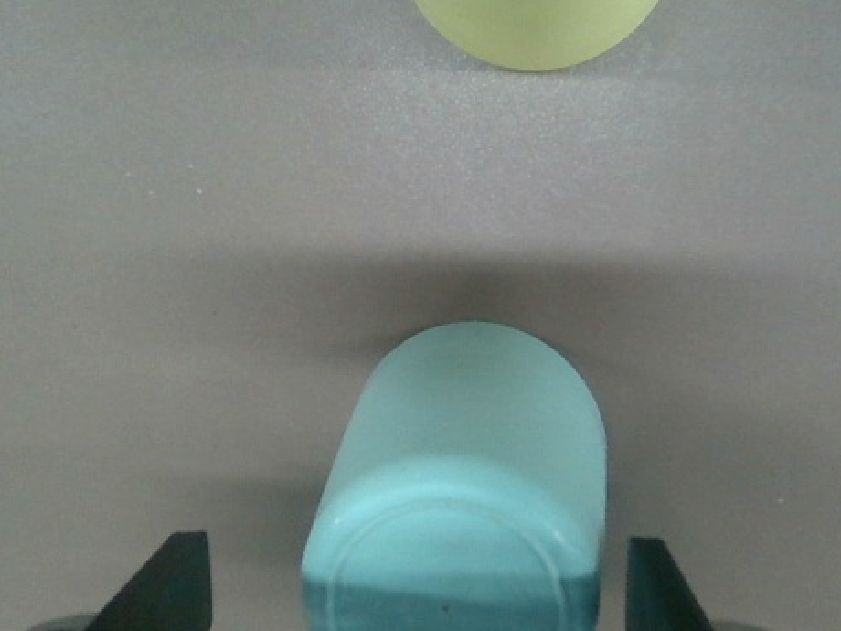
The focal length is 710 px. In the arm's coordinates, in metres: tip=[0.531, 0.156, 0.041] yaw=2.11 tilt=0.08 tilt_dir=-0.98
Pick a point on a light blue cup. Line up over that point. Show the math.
Light blue cup: pixel (450, 567)
Going straight down, the gripper lands at: (426, 554)
Offset right in the picture ~ 0.009 m
Offset up in the picture ~ 0.018 m
Picture right, in the arm's axes = (cos(yaw), sin(yaw)) = (cos(2.11), sin(2.11)) = (-0.513, 0.858)
Picture up, in the arm's axes = (-sin(yaw), cos(yaw)) = (-0.858, -0.513)
Move = offset right * picture right + offset up * picture up = 0.009 * (-0.513, 0.858) + 0.018 * (-0.858, -0.513) = (-0.020, -0.002) m
Target = tip + move = (0.531, 0.156) + (-0.020, -0.002) = (0.511, 0.154) m
Distance to move = sqrt((-0.020)**2 + (-0.002)**2) = 0.02010 m
Lined up already (within 0.02 m)? 0.02010 >= 0.02, so no
